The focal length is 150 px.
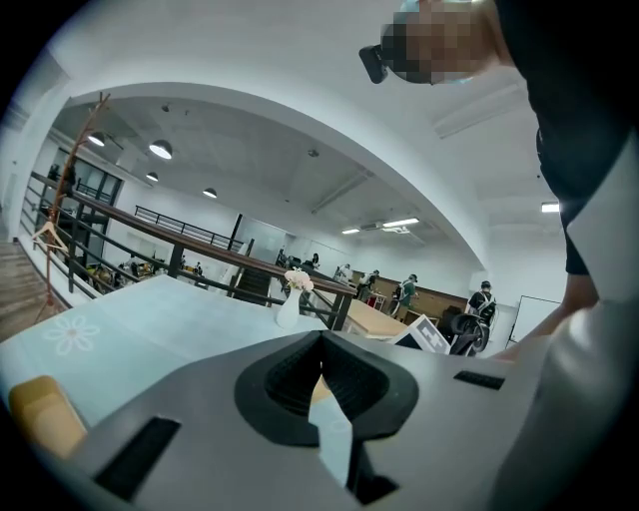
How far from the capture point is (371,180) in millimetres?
3240

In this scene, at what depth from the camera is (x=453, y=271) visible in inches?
122.18

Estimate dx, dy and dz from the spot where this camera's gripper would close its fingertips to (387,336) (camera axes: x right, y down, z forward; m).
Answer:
(0.570, 0.612, 0.997)

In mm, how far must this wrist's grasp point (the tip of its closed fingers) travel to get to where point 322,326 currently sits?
822

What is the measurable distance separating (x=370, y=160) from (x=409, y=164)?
19.94 inches

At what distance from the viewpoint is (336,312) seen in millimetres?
1170

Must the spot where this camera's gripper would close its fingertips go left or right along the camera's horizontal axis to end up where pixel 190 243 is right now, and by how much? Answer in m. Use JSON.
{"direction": "left", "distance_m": 0.805}

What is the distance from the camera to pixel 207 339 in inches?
14.89

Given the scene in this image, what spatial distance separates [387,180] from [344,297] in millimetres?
1234

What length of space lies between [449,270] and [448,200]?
259.6 centimetres

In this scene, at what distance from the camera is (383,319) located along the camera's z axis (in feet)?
4.953

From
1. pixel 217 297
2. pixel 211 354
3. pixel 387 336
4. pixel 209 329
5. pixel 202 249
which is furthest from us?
pixel 387 336

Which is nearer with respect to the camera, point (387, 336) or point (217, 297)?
point (217, 297)

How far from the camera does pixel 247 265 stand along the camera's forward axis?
2.936 ft

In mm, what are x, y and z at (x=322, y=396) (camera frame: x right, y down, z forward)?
(12, 383, 325)

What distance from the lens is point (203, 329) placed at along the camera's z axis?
16.25 inches

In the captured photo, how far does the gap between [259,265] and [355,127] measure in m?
1.400

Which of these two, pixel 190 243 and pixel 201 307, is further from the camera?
pixel 190 243

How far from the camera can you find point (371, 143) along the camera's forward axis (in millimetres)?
1112

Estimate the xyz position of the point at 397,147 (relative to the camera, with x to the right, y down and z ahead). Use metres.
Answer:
(0.818, -1.140, 1.243)

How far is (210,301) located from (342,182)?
13.542 ft

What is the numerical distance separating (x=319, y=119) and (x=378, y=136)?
0.618 metres

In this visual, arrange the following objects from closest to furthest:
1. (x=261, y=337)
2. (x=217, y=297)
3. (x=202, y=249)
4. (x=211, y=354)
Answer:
(x=211, y=354) → (x=261, y=337) → (x=217, y=297) → (x=202, y=249)

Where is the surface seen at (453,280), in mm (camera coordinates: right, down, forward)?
(3409, 598, 3022)

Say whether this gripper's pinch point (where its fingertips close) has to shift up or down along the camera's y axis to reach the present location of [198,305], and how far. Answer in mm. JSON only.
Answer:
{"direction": "down", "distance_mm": 160}

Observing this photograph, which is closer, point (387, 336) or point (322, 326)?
point (322, 326)

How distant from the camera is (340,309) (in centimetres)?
116.1
